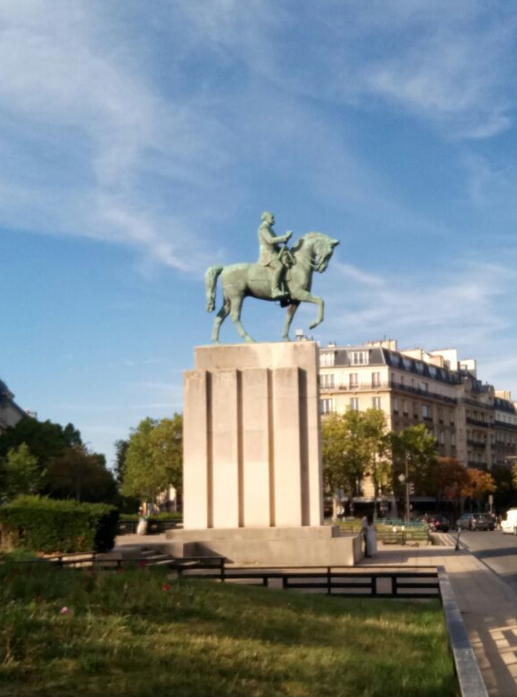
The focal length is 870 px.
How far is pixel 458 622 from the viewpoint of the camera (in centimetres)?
980

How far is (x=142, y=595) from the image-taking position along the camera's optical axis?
376 inches

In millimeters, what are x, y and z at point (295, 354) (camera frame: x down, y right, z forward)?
(187, 1084, 25698)

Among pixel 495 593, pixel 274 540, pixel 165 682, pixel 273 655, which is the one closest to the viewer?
pixel 165 682

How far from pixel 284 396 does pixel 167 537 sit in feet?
18.0

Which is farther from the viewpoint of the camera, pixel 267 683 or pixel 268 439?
pixel 268 439

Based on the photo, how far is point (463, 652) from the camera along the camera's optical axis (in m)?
7.80

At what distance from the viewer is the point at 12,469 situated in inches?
2626

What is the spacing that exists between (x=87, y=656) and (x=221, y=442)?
18831 mm

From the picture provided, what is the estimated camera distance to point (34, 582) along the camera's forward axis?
360 inches

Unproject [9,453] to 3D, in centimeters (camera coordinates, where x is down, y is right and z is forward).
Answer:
(864, -2034, 7196)

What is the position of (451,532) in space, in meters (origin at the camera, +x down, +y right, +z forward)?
(14.09, 14.75, 65.35)

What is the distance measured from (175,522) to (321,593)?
1559 inches

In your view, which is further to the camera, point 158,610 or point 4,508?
point 4,508

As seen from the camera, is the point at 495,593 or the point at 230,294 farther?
the point at 230,294

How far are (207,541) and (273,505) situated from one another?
7.23 ft

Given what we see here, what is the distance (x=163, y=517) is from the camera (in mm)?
57563

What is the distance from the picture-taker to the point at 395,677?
8.26 metres

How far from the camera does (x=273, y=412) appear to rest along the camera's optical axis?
25.3m

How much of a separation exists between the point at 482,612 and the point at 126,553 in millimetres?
9280

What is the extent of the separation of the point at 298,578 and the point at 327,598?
462 centimetres

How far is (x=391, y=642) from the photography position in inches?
408

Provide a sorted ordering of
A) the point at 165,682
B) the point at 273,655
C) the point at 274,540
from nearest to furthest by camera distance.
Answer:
the point at 165,682
the point at 273,655
the point at 274,540
